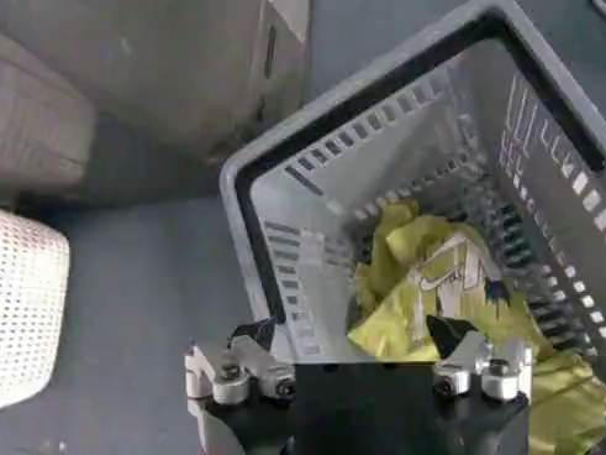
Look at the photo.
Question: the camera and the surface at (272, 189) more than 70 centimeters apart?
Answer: No.

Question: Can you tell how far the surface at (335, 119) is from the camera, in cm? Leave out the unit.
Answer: 39.1

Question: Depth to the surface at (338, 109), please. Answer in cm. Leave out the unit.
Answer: 38.4

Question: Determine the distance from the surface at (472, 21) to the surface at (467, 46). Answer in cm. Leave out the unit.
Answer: 1.9

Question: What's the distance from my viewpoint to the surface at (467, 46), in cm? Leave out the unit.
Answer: 34.5

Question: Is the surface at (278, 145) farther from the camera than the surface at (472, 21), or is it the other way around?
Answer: surface at (278, 145)

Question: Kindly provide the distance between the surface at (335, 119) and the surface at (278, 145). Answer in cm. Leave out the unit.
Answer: 6.0

